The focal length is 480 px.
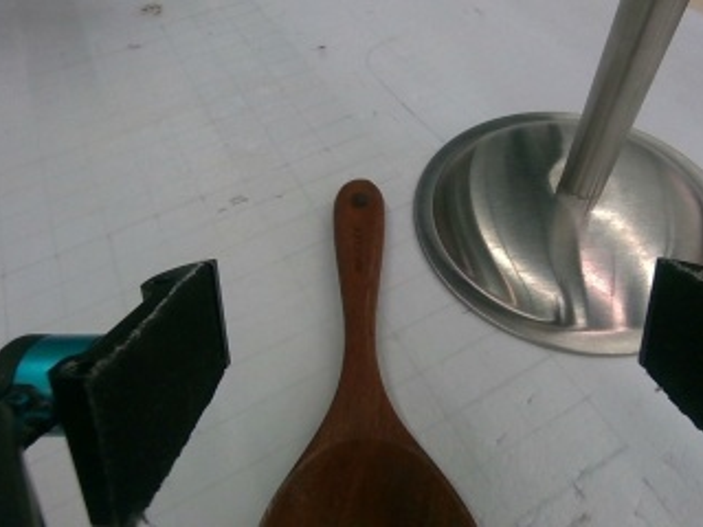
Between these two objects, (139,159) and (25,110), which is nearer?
(139,159)

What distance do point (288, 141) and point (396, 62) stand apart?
98 millimetres

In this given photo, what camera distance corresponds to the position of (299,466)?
151 millimetres

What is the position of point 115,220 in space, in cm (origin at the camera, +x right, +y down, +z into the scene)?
(-11.7, -2.1, 24.4)

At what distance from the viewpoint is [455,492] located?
0.148 metres

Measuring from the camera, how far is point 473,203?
22.1cm

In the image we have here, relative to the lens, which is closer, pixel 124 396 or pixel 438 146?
pixel 124 396

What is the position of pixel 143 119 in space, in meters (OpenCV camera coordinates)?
(-0.125, -0.087, 0.295)

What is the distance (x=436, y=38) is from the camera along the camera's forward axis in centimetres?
32.1

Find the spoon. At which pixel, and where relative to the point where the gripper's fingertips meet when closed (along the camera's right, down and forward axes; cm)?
(361, 330), offset (-1.2, 1.8, 6.6)

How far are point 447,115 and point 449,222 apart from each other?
0.085 metres

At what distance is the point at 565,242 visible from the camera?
0.200 meters

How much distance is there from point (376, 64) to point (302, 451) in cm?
24.2

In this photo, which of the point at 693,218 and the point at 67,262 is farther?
the point at 67,262

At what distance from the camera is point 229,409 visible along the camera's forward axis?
17.8 centimetres

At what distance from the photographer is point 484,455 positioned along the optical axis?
0.518ft

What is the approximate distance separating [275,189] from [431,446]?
5.75 inches

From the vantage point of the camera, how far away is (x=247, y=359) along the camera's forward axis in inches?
7.47
